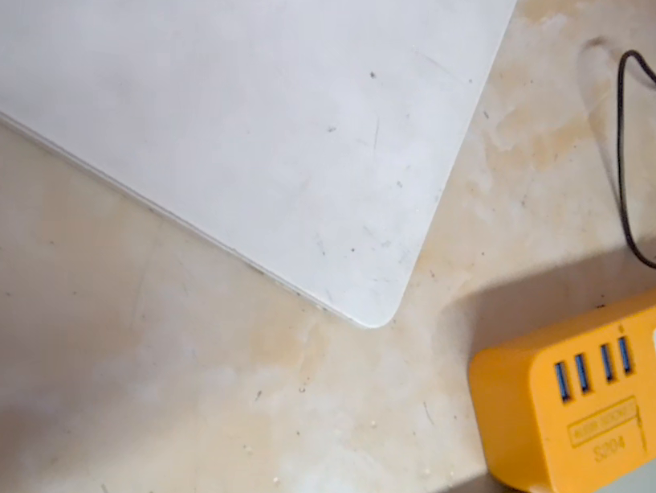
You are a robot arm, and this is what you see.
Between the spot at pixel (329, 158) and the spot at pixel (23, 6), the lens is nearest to the spot at pixel (23, 6).
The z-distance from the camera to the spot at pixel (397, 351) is 19 centimeters.
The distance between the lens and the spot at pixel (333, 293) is 16 centimeters.
